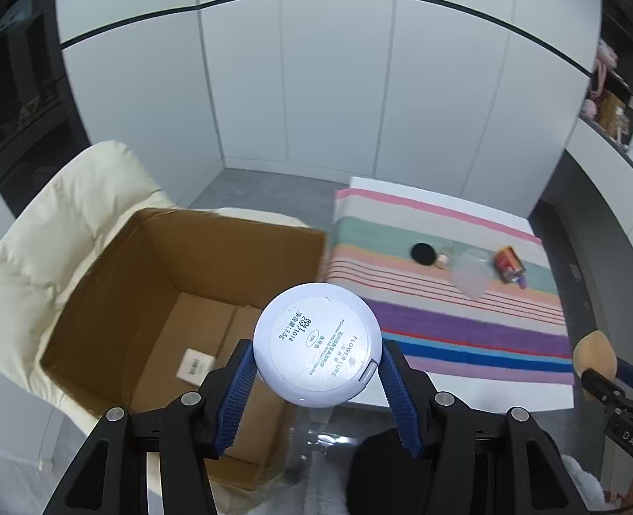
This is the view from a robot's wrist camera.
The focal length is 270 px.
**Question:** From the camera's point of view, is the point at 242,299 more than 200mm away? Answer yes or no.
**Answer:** yes

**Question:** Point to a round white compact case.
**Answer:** 318,344

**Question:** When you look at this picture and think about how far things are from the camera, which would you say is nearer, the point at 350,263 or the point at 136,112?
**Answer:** point at 350,263

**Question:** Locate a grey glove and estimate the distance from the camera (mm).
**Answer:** not found

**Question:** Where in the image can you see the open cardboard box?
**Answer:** 110,288

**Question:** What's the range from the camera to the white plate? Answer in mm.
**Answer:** white plate not found

